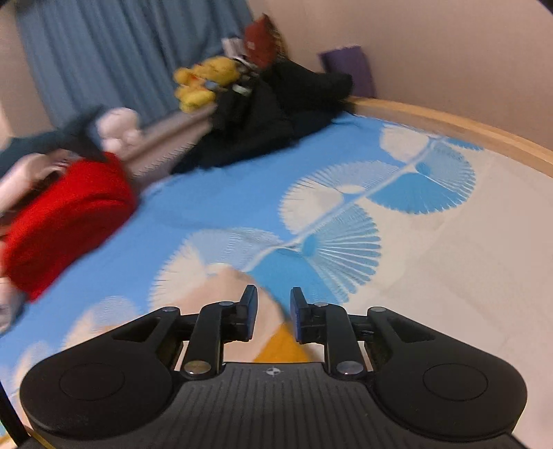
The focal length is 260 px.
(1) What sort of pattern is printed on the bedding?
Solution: Fan-like shapes with radiating lines
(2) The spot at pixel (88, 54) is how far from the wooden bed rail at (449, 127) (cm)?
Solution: 215 centimetres
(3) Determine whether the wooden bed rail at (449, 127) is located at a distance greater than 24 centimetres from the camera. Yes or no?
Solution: yes
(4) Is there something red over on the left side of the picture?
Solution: Yes, there's a bright red, soft-looking item on the left.
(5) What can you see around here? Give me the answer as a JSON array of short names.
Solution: ["blue bedding", "black gripper", "red cushion or cloth", "black cloth", "yellow plush-like item", "wooden rail", "blue-grey curtain", "pale wall"]
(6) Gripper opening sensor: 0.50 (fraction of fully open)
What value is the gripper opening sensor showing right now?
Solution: 0.50 of fully open
